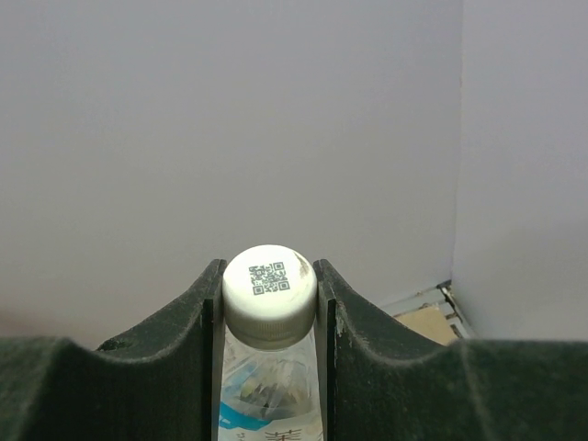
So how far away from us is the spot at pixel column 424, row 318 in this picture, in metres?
0.635 metres

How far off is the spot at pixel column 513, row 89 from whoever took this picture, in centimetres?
37.7 centimetres

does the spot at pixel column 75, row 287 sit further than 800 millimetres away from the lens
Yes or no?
No

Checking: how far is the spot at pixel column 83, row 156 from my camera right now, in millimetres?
393 millimetres

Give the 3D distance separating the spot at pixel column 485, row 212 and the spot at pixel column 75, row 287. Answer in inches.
20.9 inches

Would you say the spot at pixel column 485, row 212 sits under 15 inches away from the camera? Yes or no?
No

